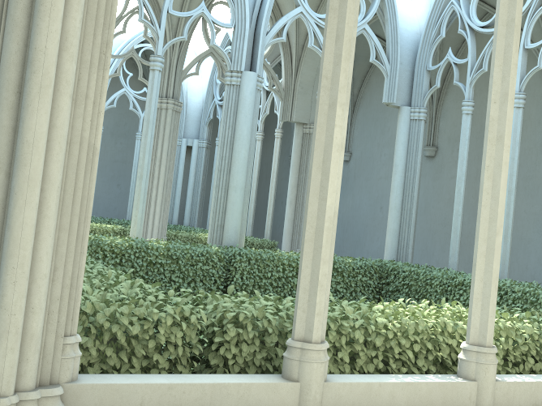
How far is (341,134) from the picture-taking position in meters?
4.11

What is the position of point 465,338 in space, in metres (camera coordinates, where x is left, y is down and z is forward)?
(-1.35, 0.94, 5.00)

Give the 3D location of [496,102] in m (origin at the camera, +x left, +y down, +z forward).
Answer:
(-1.48, -0.66, 4.68)

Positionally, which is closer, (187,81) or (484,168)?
(484,168)

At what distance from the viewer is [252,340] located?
176 inches

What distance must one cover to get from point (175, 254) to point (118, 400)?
7928 millimetres

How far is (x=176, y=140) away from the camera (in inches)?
684

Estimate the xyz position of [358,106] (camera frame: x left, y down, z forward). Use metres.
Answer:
(-3.00, -3.32, 24.58)

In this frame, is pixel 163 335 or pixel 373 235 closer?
pixel 163 335

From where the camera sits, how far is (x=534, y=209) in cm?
1702

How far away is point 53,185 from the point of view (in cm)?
330

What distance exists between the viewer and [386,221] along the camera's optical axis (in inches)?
882

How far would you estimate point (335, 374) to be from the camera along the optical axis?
4332 millimetres

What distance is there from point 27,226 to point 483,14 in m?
18.1

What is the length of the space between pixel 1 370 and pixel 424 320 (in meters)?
2.91

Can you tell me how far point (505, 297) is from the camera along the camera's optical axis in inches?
409

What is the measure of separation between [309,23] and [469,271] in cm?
865

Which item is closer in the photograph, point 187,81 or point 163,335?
point 163,335

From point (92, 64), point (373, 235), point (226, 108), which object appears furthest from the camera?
point (373, 235)

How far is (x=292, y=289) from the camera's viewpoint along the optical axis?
40.7 ft

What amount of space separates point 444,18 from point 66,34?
12.1 m

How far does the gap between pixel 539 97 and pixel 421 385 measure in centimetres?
1446

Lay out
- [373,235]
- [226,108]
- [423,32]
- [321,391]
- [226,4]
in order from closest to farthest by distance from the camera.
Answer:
1. [321,391]
2. [226,108]
3. [423,32]
4. [226,4]
5. [373,235]
